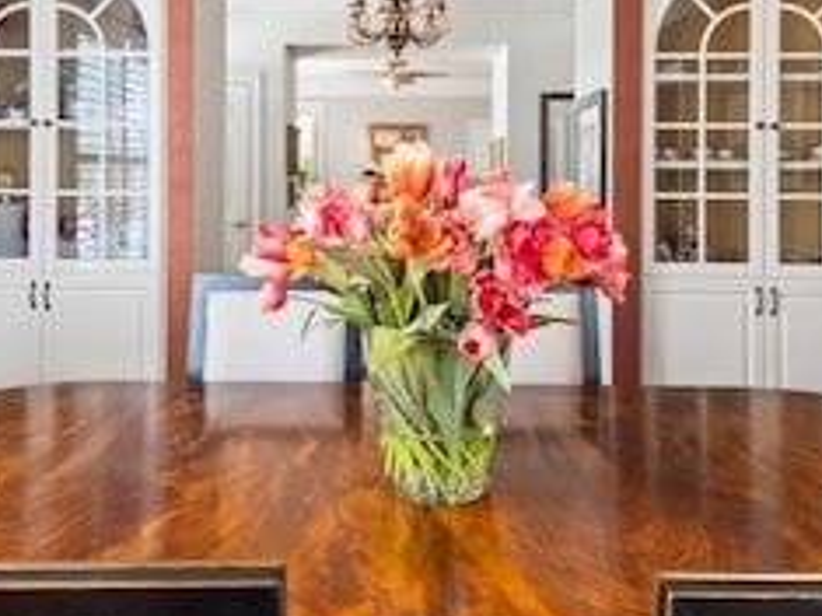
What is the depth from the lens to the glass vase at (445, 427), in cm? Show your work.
Edge pixels: (440, 335), (438, 506)
Actual size across the line of sight ≈ 24.0 cm
Size in pixels = √((440 - 438)² + (506 - 335)²) = 171 px
Focal length ≈ 940 px
Distance from the camera = focal length × actual size / size in pixels = 940 × 24.0 / 171 = 131.9 cm
